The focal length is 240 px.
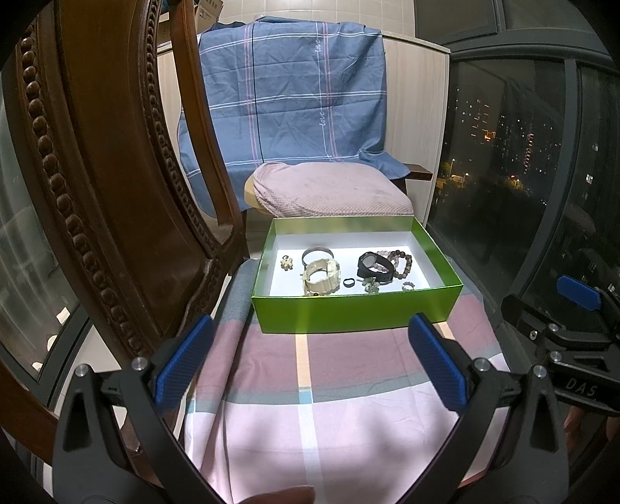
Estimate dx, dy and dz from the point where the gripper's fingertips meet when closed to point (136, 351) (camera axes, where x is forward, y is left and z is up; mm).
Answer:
(3, 132, -46)

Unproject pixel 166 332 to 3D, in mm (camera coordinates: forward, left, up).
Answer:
(178, 131, -78)

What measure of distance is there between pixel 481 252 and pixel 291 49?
1.234 m

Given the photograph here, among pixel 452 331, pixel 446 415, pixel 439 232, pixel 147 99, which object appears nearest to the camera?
pixel 147 99

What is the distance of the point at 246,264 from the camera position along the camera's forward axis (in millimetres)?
391

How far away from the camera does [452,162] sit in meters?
1.044

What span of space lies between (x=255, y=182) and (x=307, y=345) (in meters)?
0.397

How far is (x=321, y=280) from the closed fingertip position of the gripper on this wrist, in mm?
226

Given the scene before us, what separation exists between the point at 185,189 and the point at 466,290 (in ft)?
1.476

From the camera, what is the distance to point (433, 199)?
1231 mm

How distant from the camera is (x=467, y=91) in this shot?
780 millimetres

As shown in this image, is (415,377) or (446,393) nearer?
(446,393)

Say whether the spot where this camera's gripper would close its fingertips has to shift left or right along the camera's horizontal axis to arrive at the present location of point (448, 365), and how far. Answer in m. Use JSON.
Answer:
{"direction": "right", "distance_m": 0.048}

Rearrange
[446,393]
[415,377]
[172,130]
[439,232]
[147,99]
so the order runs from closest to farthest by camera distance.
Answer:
[446,393], [147,99], [415,377], [172,130], [439,232]

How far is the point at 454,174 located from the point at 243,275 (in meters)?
1.179

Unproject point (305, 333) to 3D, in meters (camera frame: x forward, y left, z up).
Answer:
(0.308, 0.006, -0.118)

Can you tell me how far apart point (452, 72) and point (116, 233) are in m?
1.414

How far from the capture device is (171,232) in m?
0.212

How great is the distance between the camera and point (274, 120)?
36.44 inches

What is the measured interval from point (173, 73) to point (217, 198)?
1.049 m

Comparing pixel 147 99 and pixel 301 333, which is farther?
pixel 301 333

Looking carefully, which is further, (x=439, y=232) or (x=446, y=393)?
(x=439, y=232)

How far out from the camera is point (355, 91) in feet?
2.902

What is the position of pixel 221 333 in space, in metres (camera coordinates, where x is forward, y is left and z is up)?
(0.265, 0.108, -0.107)

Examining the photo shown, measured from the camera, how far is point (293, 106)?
91.1 centimetres

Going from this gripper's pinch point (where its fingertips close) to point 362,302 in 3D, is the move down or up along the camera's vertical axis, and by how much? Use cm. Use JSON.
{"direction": "down", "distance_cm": 3.2}

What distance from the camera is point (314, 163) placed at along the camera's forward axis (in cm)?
74.4
